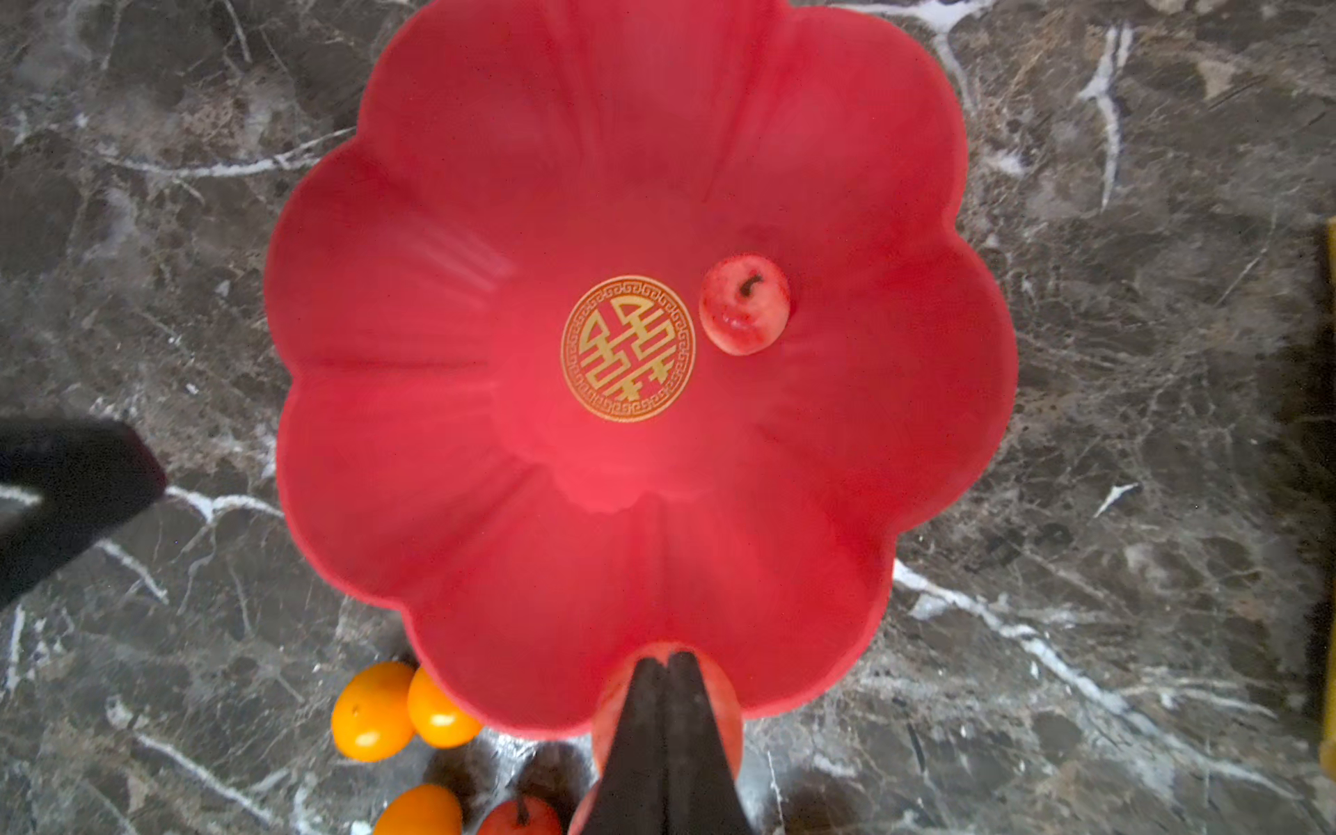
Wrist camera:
(1) Can you estimate how wide the orange fruit at (373, 728) actually is (inches)?
Solution: Best guess: 1.1 inches.
(2) How much distance separates the camera from the orange fruit at (373, 728) (inches)?
Solution: Somewhere near 7.1 inches.
